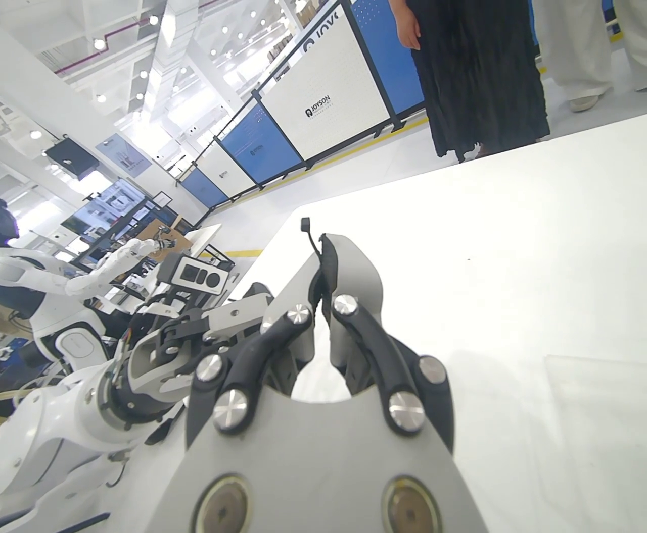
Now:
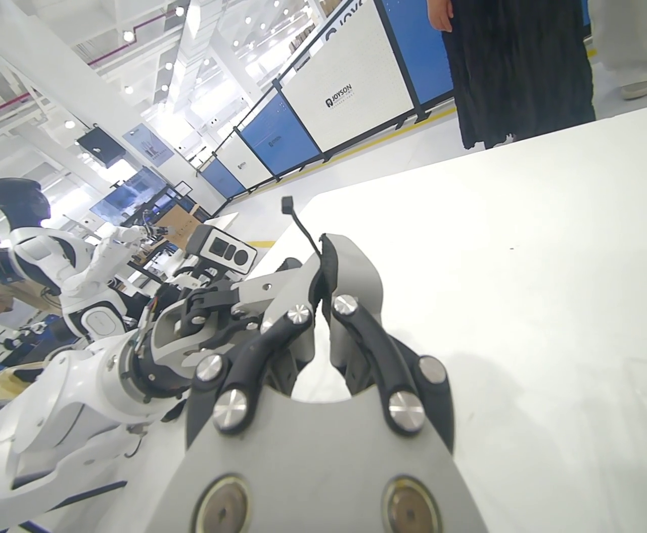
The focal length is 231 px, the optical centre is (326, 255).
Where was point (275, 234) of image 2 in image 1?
[261, 243]
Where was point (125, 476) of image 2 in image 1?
[107, 507]
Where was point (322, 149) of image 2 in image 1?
[304, 157]
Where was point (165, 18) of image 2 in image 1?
[138, 27]
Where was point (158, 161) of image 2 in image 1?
[135, 172]
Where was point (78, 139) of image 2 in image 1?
[45, 150]
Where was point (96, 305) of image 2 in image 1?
[72, 326]
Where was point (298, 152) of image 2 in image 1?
[280, 161]
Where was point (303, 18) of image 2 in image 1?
[280, 28]
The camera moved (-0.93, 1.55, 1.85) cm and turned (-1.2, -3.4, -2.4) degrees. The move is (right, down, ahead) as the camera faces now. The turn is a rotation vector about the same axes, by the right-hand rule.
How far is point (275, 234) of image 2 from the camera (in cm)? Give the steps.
Same point in image 1: (261, 243)
Lens distortion: small
Corrected for the turn = (261, 243) rotated by (1.2, 3.4, 2.4) degrees = (276, 236)
Disparity in y = 236 - 234 = 2 px, too small to triangulate
Estimated depth ≈ 237.4 cm
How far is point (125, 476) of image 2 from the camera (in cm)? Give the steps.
Same point in image 1: (107, 507)
Lens distortion: too large to triangulate
Estimated depth ≈ 147.2 cm
